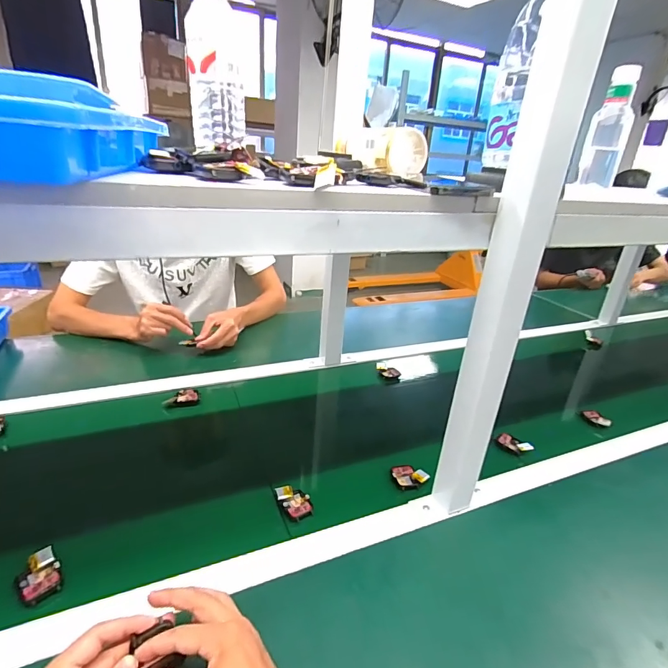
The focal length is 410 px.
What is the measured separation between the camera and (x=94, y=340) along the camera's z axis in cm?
93.2

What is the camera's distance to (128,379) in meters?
0.86

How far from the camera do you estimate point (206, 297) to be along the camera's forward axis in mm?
1128

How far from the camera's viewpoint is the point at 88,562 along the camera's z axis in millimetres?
459

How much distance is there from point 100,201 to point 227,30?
1.186 ft

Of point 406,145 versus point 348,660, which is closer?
point 348,660

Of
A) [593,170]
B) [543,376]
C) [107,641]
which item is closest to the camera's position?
[107,641]

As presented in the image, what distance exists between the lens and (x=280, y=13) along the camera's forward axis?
2.31 m

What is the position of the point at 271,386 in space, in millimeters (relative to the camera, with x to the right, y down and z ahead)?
(-159, 133, 1031)

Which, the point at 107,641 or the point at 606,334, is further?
the point at 606,334

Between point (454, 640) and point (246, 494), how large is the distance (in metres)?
0.30

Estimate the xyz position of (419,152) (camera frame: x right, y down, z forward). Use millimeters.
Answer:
(121, -256, 574)

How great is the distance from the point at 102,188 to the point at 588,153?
801 millimetres

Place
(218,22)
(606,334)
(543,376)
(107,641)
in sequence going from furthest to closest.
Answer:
(543,376)
(606,334)
(218,22)
(107,641)

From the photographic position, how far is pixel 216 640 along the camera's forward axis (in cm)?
32.4

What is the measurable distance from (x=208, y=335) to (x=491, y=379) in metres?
0.62

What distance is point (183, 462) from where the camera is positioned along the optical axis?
3.388 ft

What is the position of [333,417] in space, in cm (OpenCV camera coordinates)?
(-0.1, 20.2, 98.3)

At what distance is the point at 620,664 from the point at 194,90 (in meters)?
0.82

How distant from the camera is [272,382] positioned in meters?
1.03

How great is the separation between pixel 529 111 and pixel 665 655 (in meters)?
0.55

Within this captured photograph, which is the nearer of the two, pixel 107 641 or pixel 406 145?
pixel 107 641

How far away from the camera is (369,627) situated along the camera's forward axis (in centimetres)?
41.5
